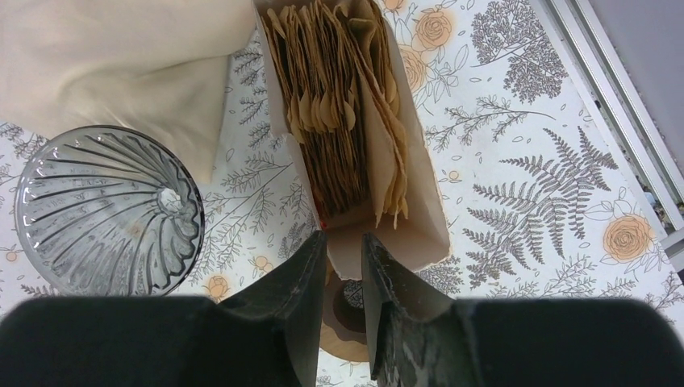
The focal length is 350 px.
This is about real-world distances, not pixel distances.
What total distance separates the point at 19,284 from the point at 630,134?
54.0cm

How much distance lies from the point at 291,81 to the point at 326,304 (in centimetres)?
17.4

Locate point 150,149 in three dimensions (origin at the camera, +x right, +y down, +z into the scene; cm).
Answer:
(-11.5, -2.8, 20.5)

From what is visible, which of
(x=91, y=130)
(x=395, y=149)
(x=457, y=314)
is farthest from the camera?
(x=91, y=130)

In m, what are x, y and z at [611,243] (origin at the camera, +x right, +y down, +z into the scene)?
(0.227, 0.039, 0.294)

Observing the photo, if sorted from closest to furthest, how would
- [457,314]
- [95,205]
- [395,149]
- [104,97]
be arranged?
[457,314] < [395,149] < [104,97] < [95,205]

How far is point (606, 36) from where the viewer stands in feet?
1.029

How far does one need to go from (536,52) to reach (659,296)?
0.779 ft

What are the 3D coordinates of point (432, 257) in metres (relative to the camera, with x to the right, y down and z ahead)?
(0.042, 0.029, 0.168)

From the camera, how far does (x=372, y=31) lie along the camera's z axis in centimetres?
15.6

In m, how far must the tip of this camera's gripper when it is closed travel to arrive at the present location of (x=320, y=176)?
0.039

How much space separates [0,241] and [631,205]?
529mm

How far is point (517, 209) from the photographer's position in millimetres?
289

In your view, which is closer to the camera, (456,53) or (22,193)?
(22,193)

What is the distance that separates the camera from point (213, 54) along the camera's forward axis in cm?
23.6

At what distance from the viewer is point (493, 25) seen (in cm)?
26.8

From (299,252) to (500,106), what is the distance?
0.230 metres

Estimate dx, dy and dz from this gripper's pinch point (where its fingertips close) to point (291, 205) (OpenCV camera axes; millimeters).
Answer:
(-43, -11, 137)

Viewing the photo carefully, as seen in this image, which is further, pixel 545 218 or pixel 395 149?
pixel 545 218

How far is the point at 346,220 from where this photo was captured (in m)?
0.185

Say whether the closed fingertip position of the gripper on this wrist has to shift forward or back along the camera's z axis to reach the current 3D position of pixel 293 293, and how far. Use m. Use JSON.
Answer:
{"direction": "back", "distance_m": 0.066}

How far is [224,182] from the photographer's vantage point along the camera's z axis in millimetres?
283

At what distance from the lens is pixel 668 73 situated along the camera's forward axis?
31.3 cm

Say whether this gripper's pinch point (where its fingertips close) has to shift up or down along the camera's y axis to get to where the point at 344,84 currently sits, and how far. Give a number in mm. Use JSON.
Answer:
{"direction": "up", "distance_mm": 70}

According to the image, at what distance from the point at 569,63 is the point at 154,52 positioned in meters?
0.317

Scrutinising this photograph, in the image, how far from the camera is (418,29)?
0.879ft

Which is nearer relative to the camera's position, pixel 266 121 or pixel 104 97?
pixel 104 97
